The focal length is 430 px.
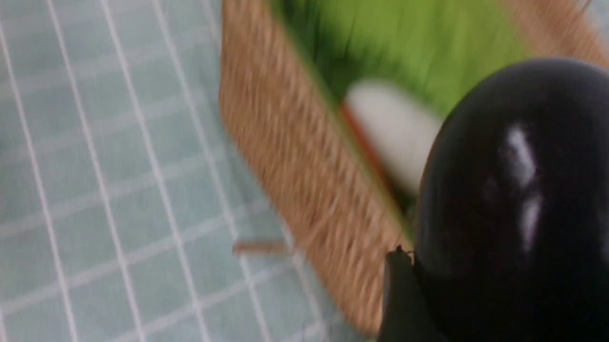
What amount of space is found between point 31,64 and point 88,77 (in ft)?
0.156

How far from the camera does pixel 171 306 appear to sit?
32.2 cm

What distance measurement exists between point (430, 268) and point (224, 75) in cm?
24.8

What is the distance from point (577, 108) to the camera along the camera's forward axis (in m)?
0.079

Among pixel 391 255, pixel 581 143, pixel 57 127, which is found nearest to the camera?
pixel 581 143

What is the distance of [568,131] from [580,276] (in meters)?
0.026

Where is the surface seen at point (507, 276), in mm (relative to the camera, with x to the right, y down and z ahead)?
(36, 18, 81)

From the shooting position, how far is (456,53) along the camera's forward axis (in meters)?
0.329

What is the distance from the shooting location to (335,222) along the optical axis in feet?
0.851

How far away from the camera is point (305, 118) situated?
0.821ft

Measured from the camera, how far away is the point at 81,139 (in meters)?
0.353

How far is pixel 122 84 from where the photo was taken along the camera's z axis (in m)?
0.376

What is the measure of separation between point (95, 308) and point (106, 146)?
0.128 metres

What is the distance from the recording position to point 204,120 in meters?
0.380

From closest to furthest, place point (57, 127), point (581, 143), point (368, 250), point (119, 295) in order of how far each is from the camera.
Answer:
point (581, 143) < point (368, 250) < point (119, 295) < point (57, 127)

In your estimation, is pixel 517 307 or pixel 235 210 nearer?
pixel 517 307

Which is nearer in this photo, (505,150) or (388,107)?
(505,150)

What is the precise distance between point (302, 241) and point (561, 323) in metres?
0.254

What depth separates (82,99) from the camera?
0.365 metres

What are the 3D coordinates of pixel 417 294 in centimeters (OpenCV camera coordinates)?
(2.2, 2.5, 9.2)

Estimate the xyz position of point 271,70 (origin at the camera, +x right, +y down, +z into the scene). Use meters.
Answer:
(-0.025, -0.065, 0.256)

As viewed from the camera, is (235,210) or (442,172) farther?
(235,210)

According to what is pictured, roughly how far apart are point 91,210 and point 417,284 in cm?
31.0
